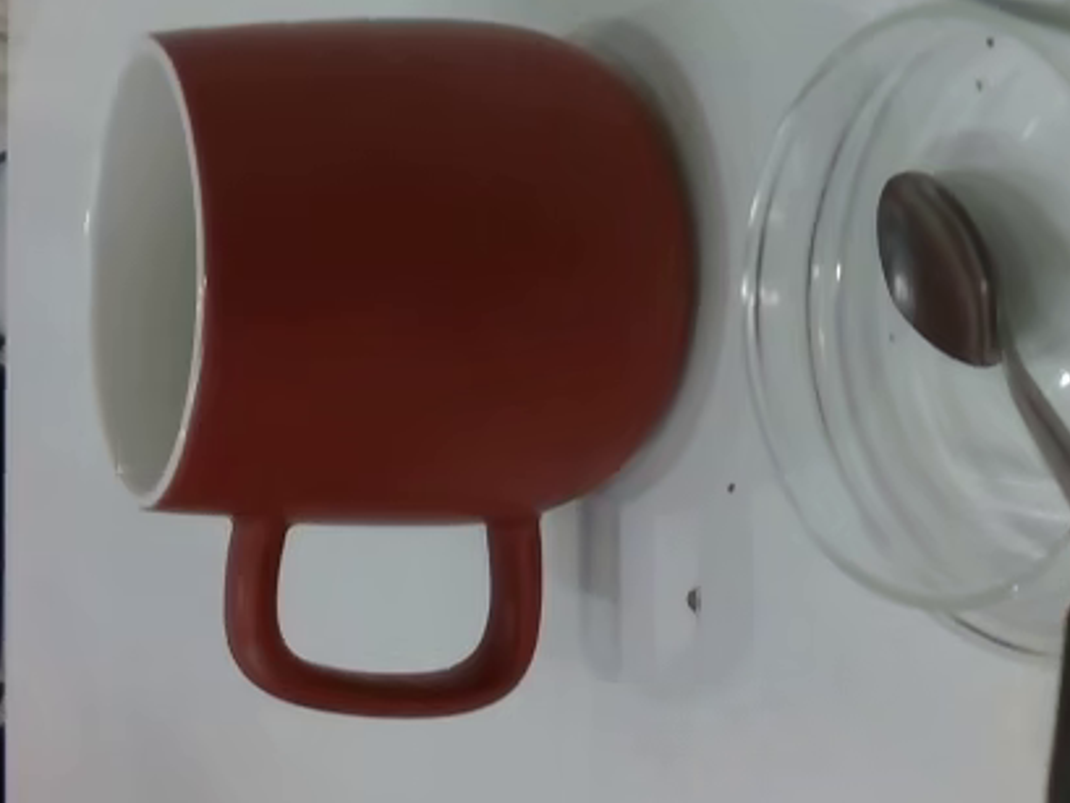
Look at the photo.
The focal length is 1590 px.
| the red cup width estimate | 4.2 in |
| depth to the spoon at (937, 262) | 8.5 in |
